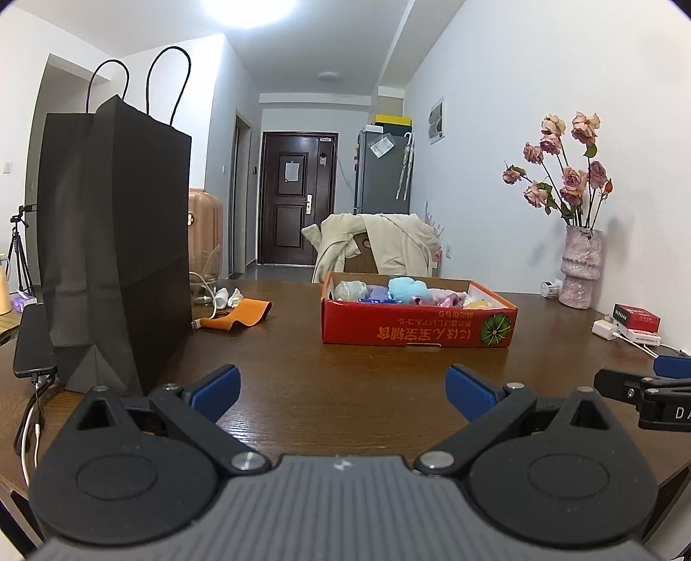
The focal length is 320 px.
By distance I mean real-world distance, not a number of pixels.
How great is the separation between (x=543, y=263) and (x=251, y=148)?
13.520ft

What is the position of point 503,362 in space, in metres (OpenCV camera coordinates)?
(0.245, 0.114, 0.445)

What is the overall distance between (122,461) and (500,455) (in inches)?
3.23

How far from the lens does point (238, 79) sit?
2993mm

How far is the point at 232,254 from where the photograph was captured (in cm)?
395.0

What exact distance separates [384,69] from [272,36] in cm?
125.5

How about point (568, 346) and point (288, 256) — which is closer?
point (568, 346)

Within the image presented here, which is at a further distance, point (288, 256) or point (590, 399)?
point (288, 256)

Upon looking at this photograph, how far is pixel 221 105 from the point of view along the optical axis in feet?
8.775

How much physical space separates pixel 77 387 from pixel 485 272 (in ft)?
5.552

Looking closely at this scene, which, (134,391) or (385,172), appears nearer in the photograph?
(134,391)

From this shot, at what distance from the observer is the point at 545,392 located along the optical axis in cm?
35.6

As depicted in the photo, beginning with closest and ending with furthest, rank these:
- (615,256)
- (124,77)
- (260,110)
(615,256) < (124,77) < (260,110)

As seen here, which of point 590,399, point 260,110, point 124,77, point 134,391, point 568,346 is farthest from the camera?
point 260,110

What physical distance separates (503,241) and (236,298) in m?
1.260

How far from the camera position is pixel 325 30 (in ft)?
7.641

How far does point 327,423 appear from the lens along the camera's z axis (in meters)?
0.302

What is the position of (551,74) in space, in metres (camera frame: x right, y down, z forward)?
(0.798, -0.824, 0.846)

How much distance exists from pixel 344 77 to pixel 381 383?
4.207 meters

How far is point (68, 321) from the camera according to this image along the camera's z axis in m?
0.260

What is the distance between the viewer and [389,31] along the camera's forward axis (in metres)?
2.272

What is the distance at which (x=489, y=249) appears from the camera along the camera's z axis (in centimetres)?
154.1

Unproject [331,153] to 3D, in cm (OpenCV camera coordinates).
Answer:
(-20.5, -205.3, 464.2)
